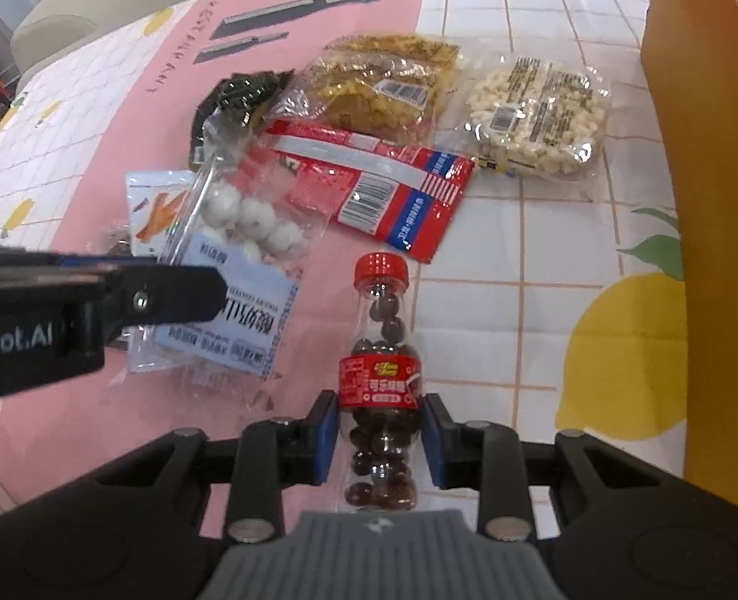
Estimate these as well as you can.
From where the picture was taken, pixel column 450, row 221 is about 21 cm away.
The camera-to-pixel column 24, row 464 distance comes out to 23 cm.
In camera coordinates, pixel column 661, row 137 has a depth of 20 cm.
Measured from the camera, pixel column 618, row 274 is 18 cm away.
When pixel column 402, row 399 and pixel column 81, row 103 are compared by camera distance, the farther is pixel column 81, row 103.
